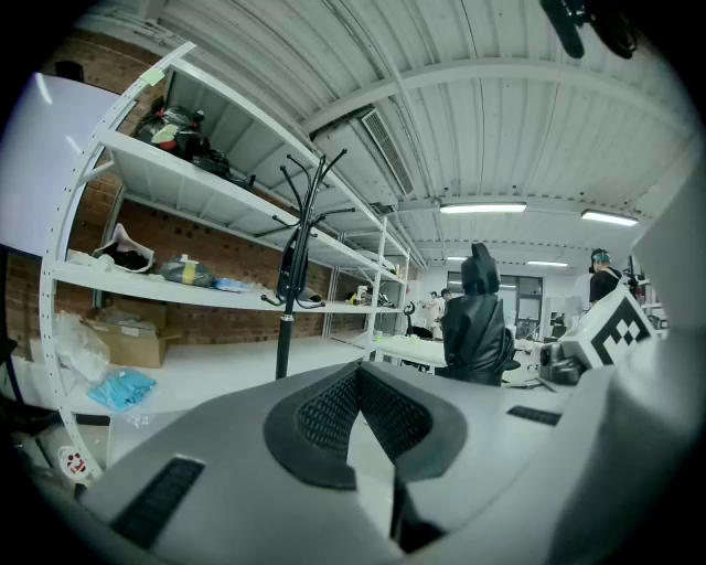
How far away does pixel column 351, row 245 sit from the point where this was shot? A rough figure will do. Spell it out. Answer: Two hundred thirty-two centimetres.
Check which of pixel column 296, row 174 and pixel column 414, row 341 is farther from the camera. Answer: Pixel column 414, row 341.
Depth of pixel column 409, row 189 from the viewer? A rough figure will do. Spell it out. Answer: Two hundred seven centimetres.
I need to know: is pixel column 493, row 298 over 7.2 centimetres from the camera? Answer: Yes.
